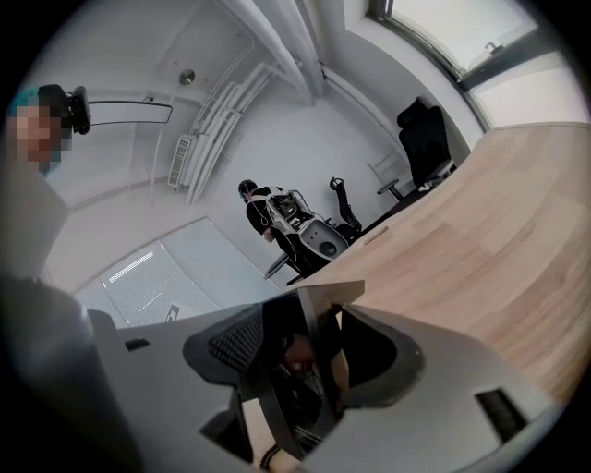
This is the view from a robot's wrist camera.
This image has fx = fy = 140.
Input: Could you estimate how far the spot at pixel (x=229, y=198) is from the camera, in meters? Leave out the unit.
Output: 2.394
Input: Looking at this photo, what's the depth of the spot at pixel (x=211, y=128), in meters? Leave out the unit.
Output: 1.504
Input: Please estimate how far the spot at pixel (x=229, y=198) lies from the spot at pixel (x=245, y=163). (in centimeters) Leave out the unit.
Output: 71.3
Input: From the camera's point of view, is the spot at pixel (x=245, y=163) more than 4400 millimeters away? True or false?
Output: false
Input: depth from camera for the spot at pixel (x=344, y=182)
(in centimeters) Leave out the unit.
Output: 180.4
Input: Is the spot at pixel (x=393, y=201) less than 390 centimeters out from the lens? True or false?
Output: true
